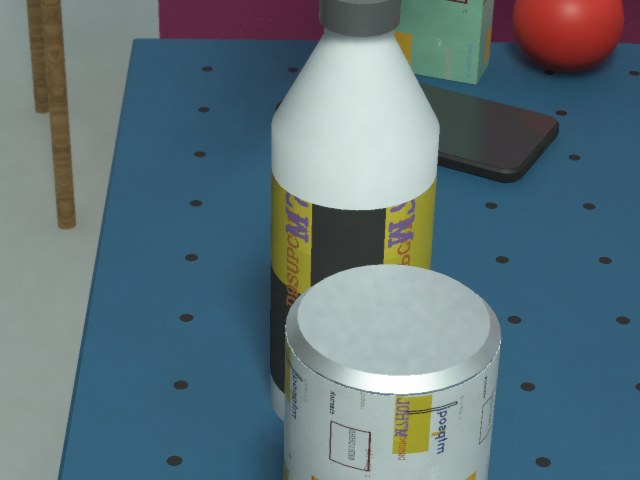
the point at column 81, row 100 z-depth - 2.901 metres
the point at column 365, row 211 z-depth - 0.624 metres
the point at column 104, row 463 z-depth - 0.670 metres
